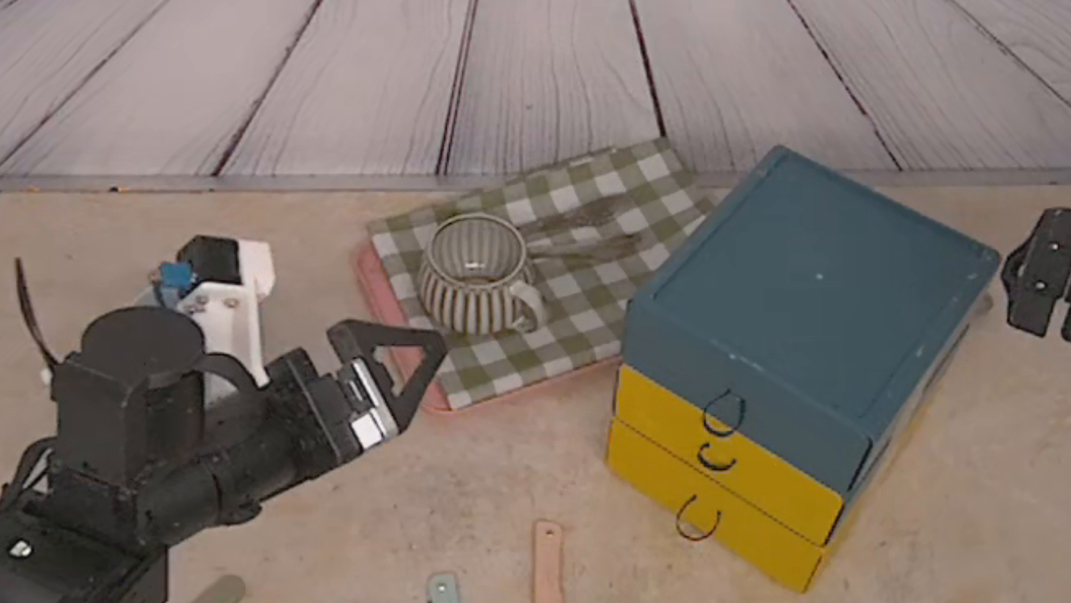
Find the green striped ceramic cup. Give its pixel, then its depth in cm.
(472, 282), 106.1 cm
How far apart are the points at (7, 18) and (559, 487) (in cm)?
65.1
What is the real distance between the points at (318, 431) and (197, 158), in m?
0.679
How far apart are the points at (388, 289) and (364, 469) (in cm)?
18.3
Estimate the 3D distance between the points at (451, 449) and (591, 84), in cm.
38.9
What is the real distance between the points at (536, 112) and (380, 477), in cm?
40.6
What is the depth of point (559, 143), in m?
1.244
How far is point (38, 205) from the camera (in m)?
1.233
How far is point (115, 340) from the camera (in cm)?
56.8
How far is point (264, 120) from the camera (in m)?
1.219
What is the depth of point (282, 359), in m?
0.644
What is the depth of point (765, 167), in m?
0.937
